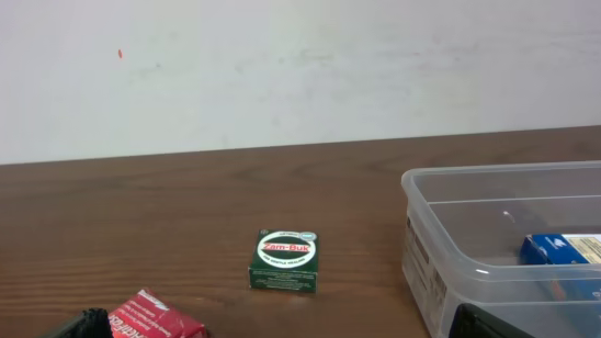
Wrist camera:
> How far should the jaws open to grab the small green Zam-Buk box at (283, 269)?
around 59 mm
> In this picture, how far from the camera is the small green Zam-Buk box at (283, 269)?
around 320 mm
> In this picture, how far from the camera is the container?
around 325 mm
